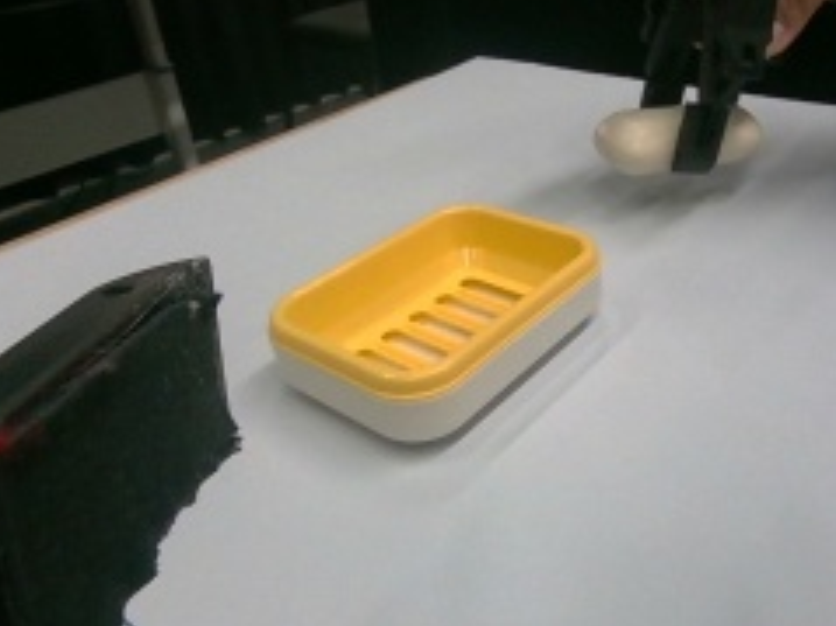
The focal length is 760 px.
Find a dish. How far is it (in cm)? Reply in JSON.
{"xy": [442, 306], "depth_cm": 34.6}
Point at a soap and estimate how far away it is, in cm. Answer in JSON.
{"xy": [634, 141], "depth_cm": 41.0}
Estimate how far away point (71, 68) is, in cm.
194.0
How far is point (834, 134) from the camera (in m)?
0.530
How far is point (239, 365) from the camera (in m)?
0.334
